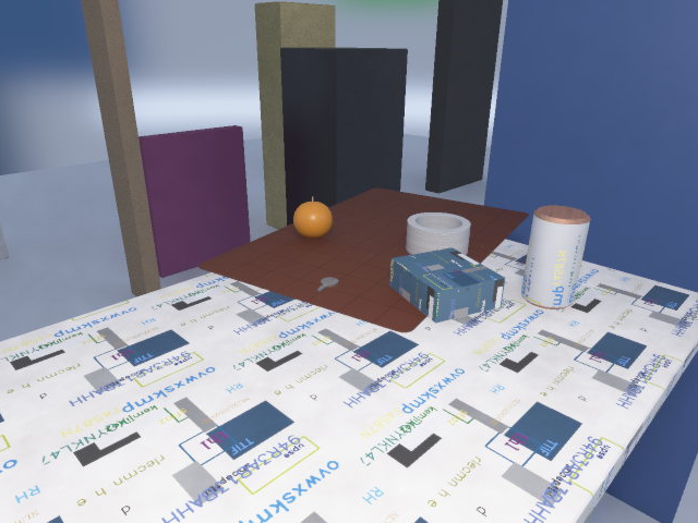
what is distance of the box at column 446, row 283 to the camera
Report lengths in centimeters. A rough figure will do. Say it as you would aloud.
Sixty-three centimetres.

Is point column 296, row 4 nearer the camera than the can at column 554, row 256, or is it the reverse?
The can at column 554, row 256.

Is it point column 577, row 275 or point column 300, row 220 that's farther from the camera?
Point column 300, row 220.

